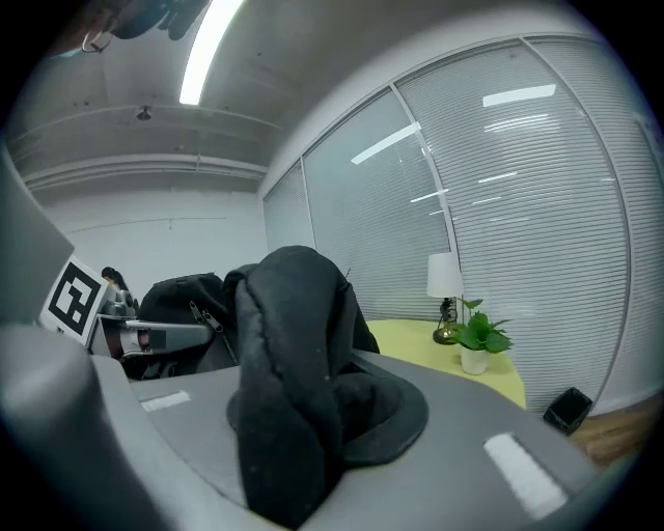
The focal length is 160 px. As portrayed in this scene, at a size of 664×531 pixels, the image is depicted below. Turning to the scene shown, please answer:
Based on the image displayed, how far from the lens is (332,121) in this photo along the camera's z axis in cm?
115.2

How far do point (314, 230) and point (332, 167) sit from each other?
600 mm

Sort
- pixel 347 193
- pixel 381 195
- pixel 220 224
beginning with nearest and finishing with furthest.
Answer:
pixel 381 195
pixel 347 193
pixel 220 224

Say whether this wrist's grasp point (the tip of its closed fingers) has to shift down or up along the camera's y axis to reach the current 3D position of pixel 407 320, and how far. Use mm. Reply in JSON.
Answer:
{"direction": "down", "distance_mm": 294}

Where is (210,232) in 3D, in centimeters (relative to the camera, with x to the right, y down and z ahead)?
(-176.3, -48.9, 190.0)

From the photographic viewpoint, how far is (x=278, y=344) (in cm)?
6.9

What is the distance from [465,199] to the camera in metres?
0.64

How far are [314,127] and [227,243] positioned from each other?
6.229ft

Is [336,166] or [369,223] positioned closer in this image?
[369,223]

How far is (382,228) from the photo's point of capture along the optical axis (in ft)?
3.31

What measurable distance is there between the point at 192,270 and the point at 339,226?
2.04 m

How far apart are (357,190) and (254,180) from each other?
88.66 inches

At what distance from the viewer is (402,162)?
845mm

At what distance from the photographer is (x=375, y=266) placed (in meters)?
1.08

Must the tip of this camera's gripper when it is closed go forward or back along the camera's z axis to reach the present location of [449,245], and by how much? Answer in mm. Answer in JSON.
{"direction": "forward", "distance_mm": 625}

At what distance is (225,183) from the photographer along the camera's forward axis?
2.10 metres

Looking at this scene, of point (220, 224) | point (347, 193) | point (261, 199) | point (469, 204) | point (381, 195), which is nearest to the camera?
point (469, 204)

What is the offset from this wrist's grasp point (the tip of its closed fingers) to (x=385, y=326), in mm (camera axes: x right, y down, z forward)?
(335, 317, 806)

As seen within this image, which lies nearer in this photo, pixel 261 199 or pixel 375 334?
pixel 375 334

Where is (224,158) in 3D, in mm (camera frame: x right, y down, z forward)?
(-1673, -1686, 1859)

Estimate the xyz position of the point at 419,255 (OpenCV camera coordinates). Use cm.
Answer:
(51.5, -6.5, 85.7)

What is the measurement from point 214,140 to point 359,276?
9.842 feet

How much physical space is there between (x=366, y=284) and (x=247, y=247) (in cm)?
192.3

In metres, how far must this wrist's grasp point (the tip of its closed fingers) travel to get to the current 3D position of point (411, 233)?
0.94

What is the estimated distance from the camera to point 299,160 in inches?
60.94

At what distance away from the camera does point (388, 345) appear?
0.67 meters

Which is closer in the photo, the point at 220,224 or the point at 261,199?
the point at 220,224
